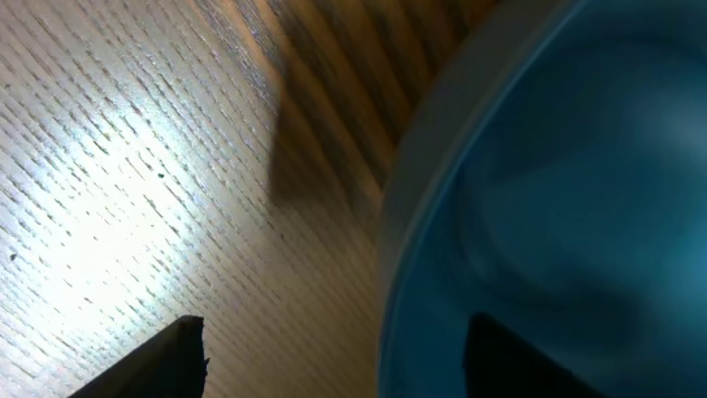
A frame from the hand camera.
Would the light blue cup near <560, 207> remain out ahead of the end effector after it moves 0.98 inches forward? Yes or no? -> Yes.
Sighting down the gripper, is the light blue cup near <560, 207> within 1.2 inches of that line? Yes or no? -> No.
